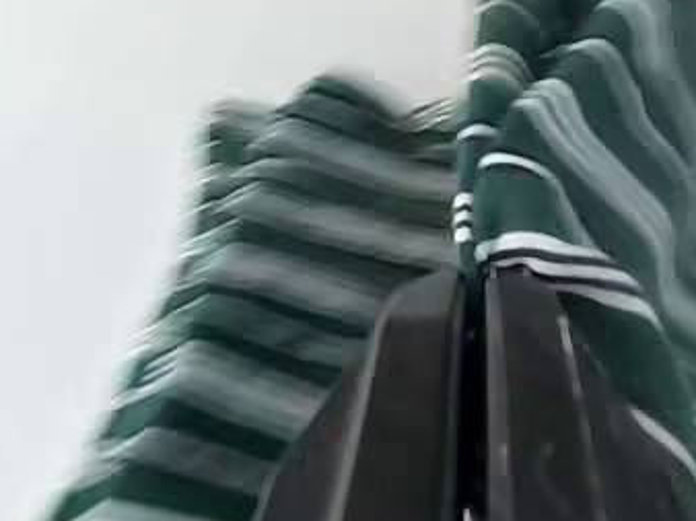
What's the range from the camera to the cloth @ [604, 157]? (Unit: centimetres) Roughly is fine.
The depth is 12 centimetres.

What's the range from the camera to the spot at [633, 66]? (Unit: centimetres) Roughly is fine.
The depth is 13 centimetres.

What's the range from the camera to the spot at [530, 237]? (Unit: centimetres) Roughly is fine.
The depth is 9 centimetres.

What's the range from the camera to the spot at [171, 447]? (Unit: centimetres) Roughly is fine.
The depth is 16 centimetres.

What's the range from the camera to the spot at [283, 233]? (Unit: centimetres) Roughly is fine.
The depth is 22 centimetres.

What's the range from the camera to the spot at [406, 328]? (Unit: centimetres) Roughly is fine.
The depth is 7 centimetres.

